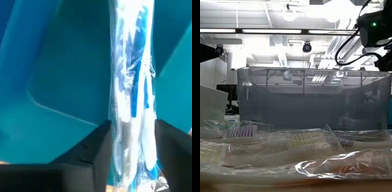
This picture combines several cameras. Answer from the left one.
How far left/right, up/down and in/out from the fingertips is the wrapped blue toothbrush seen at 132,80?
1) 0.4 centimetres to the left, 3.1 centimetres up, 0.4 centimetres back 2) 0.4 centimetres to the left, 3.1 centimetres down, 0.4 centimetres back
1) 0.4 centimetres to the left, 3.1 centimetres up, 0.4 centimetres back
